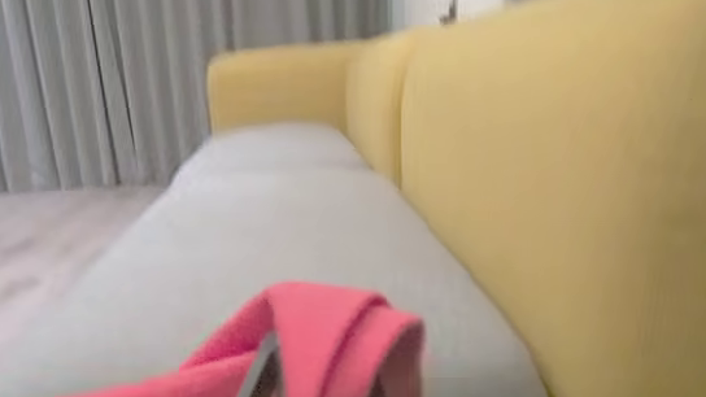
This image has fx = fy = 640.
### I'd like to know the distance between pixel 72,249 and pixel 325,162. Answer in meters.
1.09 m

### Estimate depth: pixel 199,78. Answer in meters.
3.47 m

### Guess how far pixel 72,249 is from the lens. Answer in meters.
2.24 m

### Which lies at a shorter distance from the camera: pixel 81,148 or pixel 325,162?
pixel 325,162

